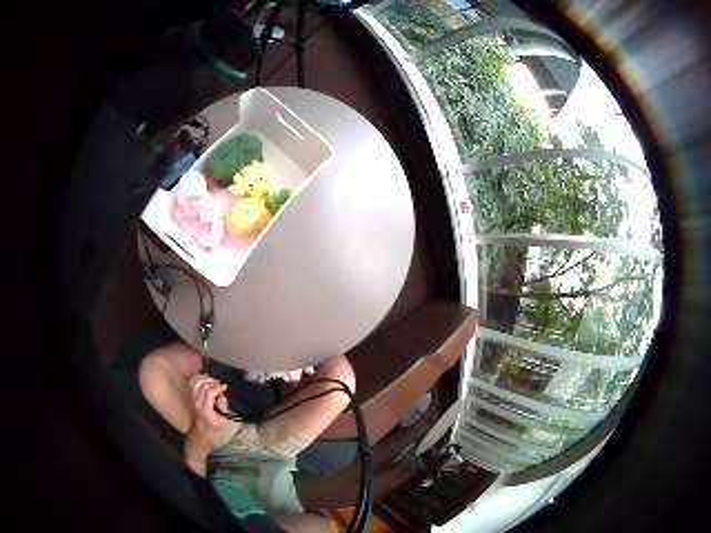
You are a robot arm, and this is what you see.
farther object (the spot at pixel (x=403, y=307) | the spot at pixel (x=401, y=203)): The spot at pixel (x=403, y=307).
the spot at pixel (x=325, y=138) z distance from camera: 0.44 metres.
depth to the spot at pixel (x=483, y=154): 1.08 metres.
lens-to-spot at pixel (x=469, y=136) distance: 1.09 metres.
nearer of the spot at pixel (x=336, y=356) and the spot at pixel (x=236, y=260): The spot at pixel (x=236, y=260).
